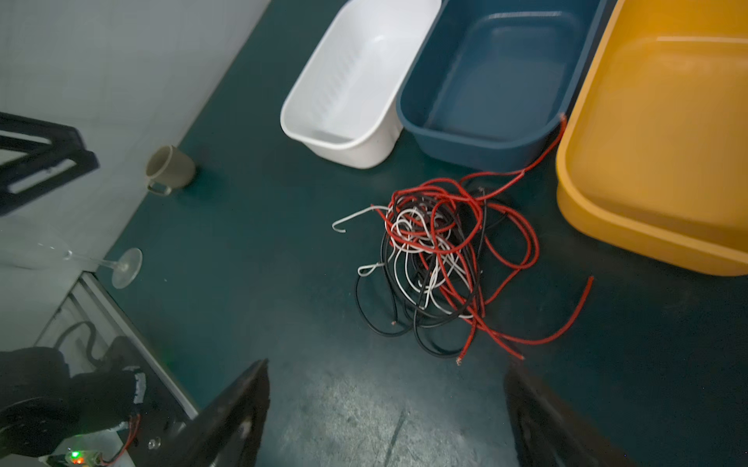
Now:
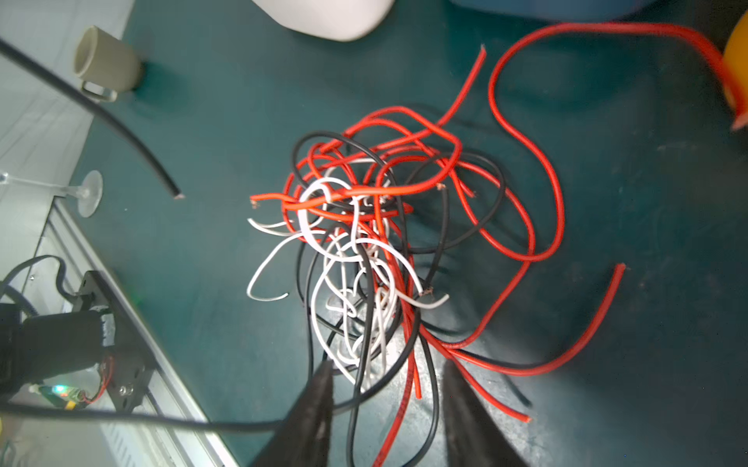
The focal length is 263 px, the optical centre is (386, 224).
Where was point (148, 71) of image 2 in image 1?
[200, 174]
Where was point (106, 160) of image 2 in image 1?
[147, 240]
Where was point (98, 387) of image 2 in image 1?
[119, 448]
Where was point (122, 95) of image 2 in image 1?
[174, 191]
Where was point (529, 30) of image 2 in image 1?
[471, 172]
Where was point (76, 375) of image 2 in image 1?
[100, 436]
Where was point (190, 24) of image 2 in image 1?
[241, 145]
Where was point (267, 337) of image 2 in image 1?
[297, 378]
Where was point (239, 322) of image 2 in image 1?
[271, 368]
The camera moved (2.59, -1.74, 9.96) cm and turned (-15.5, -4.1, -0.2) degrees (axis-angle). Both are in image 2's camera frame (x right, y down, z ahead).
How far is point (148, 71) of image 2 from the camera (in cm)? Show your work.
Match in image 1: (200, 174)
Lens distortion: small, but non-square pixels can throw off triangulation
Depth ≈ 37.4 cm
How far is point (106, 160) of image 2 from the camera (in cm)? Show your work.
Match in image 1: (147, 240)
Lens distortion: small
Corrected for the turn = (147, 240) rotated by (15.5, 4.1, 0.2) degrees = (175, 168)
Shift in x = 175 - 106 = 69 px
Pixels from centre = 175 - 386 = -211 px
Depth = (focal length * move right - pixels from centre * move ahead) / shift = (263 * 2.59 - (-211) * 9.96) / 69 = (681.17 - (-2101.56)) / 69 = 2782.73 / 69 = 40.3 cm
